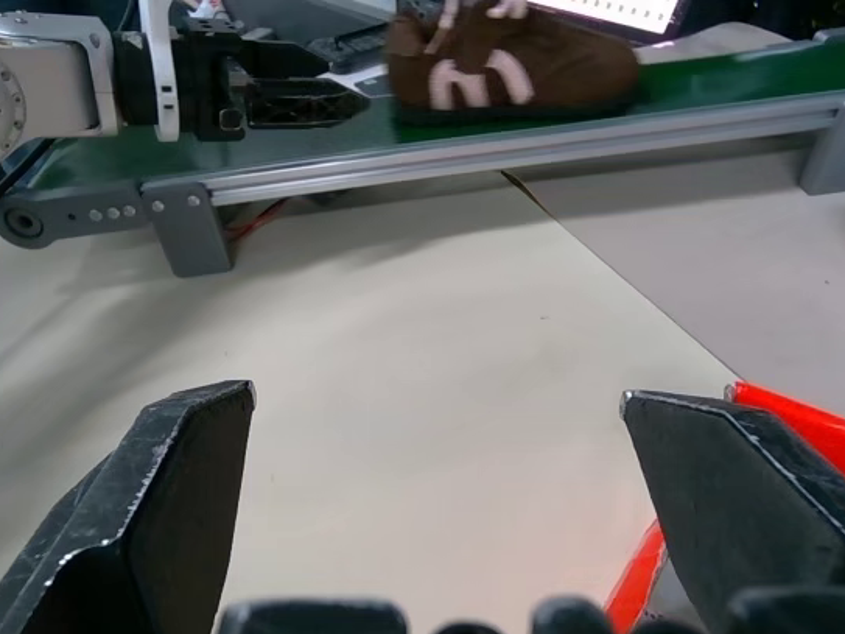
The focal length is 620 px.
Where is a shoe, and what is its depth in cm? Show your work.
Pixel: (497, 58)
Edges: (388, 62), (637, 62)
Size in the image = 637 - 388 = 249 px
True size ≈ 15.3 cm
Depth = focal length · true size / size in the image = 620 · 15.3 / 249 = 38.1 cm
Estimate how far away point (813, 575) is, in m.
0.06
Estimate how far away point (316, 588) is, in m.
0.26
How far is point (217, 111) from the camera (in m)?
0.35
